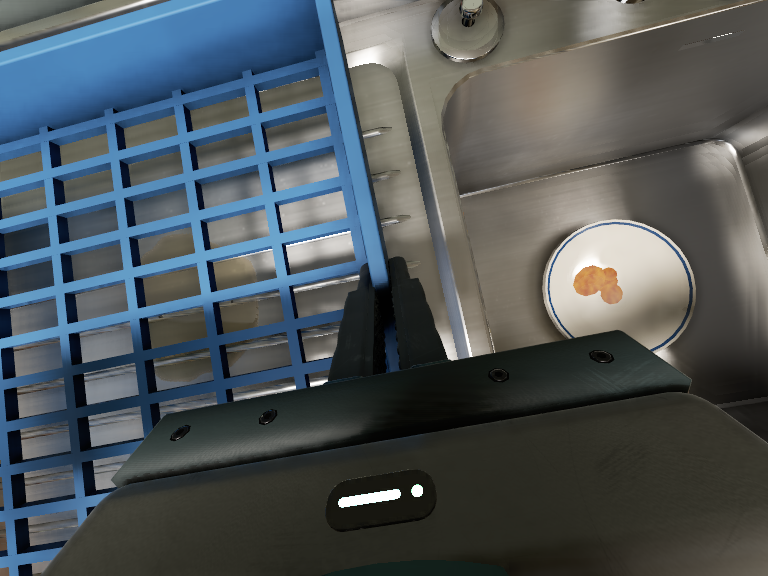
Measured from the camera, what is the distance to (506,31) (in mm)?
271

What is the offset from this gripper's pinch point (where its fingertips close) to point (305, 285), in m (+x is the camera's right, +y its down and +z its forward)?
(-0.076, 0.007, 0.066)

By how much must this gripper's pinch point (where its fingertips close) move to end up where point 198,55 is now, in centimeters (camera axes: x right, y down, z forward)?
(-14.1, -16.7, 1.0)

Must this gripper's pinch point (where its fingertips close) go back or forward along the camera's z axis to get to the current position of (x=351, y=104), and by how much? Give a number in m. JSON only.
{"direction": "back", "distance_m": 0.036}

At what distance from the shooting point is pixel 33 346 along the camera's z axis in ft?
0.973

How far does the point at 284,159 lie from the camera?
23.1 centimetres

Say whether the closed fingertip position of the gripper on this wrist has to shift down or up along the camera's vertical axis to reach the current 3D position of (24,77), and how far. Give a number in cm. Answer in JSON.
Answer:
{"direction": "up", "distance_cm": 14.3}

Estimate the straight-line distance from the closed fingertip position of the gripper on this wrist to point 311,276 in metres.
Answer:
0.058

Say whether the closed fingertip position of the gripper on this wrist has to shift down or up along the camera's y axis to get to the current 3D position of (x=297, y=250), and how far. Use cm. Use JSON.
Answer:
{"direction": "up", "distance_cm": 2.7}

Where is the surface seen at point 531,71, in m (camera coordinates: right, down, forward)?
(0.145, -0.213, 0.283)

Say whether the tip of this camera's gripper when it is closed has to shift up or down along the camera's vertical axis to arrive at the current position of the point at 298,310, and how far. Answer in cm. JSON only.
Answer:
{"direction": "down", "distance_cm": 3.1}

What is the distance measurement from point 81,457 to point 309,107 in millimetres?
329

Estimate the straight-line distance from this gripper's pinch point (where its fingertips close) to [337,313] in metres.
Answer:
0.046

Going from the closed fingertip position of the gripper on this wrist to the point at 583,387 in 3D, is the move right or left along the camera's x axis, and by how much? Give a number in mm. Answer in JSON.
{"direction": "right", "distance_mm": 41}

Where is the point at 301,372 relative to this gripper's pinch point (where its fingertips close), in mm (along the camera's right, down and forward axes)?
(-63, 72, 7)

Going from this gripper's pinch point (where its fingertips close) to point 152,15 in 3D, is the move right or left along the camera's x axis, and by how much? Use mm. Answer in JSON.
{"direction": "left", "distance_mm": 153}

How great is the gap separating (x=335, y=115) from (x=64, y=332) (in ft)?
0.923

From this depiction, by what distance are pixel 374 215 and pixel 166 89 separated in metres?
0.227

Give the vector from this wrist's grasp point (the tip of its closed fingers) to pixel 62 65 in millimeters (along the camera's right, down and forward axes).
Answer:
(-230, -149, -3)

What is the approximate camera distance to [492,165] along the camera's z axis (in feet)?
1.501
